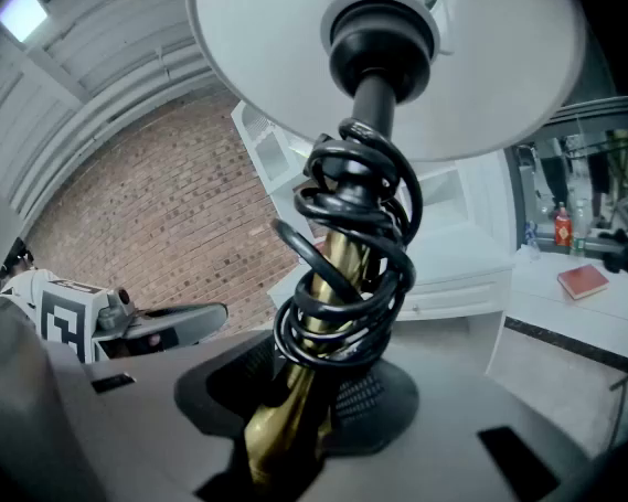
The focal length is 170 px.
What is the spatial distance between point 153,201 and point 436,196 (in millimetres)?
1906

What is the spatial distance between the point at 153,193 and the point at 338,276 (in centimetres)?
154.3

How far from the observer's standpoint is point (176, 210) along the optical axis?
99.7cm

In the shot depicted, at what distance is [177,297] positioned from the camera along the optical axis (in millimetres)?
1041

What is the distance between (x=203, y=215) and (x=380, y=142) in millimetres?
1340

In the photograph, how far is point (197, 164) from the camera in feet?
3.348

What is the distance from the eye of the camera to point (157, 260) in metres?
0.967

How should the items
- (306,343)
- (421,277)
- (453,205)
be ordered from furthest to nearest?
(453,205) > (421,277) > (306,343)

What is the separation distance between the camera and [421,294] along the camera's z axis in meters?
0.459

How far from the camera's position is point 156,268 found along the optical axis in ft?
3.167

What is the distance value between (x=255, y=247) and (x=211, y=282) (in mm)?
445

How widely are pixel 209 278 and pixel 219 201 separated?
1.953 ft

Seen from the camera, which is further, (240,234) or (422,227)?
(240,234)

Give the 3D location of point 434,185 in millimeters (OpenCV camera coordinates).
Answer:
(685, -367, 813)

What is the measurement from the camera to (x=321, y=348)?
7.5 cm

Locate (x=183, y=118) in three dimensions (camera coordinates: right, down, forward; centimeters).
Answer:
(-104.1, -109.7, 91.9)

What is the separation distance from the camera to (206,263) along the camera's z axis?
1.116 meters

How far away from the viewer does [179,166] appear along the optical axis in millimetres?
969

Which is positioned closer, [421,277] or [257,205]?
[421,277]

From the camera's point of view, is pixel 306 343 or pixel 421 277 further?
pixel 421 277

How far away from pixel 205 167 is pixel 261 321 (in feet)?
4.343

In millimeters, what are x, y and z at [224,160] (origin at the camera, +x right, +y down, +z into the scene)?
(-678, -704, 1093)

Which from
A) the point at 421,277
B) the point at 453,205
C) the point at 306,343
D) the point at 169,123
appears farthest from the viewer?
the point at 169,123
